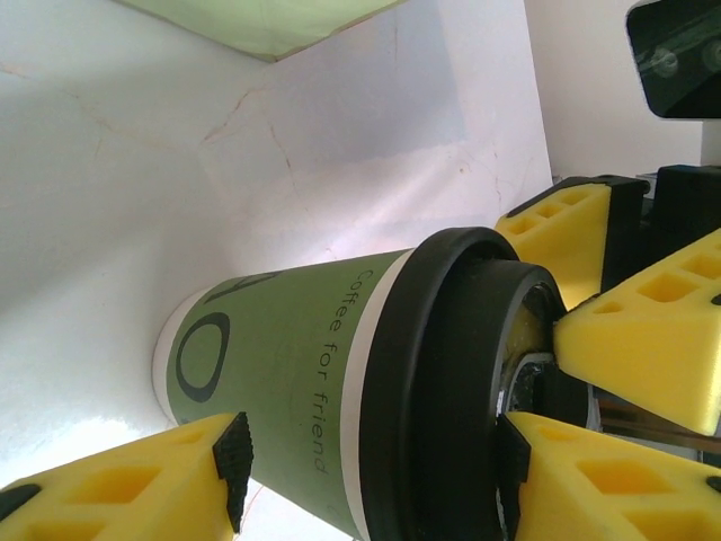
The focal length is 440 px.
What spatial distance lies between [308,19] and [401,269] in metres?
0.109

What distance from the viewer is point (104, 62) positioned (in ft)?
0.464

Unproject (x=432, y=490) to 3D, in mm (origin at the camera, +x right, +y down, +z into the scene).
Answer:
(13, 41, 82)

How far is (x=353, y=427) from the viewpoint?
0.087 m

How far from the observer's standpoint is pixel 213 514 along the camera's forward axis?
2.93 inches

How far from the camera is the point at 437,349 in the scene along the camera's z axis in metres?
0.086

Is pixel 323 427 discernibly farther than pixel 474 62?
No

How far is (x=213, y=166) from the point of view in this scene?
0.174 m

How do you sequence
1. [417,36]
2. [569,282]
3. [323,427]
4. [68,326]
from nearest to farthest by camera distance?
[323,427] → [68,326] → [569,282] → [417,36]

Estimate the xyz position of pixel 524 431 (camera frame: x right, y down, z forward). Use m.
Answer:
(0.029, 0.029, 0.079)

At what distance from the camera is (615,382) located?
112 millimetres

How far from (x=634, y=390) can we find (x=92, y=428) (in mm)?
156

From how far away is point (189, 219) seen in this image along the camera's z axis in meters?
0.165

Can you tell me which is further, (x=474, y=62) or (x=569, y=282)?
(x=474, y=62)

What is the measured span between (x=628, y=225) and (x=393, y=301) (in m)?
0.129

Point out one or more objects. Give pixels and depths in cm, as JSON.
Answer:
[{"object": "cup wall", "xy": [293, 382], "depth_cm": 10.1}]

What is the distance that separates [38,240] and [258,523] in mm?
141

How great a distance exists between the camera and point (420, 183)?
30.3 centimetres
